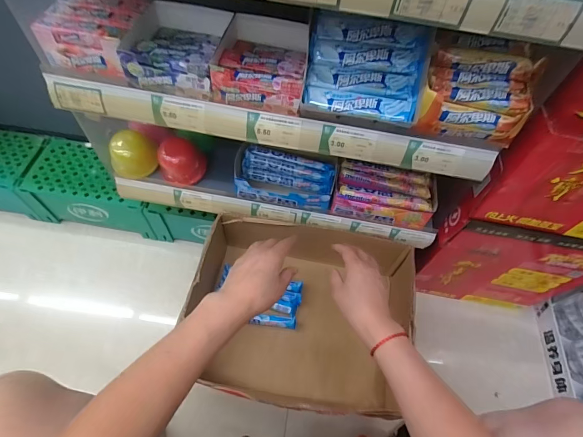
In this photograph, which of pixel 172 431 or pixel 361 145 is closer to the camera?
pixel 361 145

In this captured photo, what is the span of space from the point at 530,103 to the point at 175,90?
421mm

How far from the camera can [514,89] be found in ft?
1.38

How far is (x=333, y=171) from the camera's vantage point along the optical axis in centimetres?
61.7

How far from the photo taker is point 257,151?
2.078ft

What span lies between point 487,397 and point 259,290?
0.64 meters

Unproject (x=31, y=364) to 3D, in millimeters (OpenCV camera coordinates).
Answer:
(-525, 295, 689)

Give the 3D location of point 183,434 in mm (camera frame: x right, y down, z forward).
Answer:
(-197, 396, 621)

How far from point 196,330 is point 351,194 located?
34.6 centimetres

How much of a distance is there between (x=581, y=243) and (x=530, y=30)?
39.1cm

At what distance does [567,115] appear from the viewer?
396 millimetres

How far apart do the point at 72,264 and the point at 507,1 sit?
2.880ft

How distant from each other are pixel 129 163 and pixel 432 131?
18.98 inches

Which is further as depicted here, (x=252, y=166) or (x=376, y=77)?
(x=252, y=166)

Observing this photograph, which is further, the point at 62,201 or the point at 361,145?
the point at 62,201

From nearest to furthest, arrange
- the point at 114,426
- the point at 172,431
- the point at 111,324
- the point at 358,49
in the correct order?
the point at 114,426, the point at 358,49, the point at 172,431, the point at 111,324

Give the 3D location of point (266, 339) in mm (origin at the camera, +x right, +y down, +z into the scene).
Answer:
(-48, 234, 665)

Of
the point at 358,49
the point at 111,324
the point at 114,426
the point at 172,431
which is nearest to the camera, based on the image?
the point at 114,426

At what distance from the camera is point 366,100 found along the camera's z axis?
0.42 meters

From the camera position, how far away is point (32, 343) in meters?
0.71

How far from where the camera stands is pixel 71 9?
449 millimetres

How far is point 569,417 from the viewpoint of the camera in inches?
12.16

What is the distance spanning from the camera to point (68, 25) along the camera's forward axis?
1.397ft
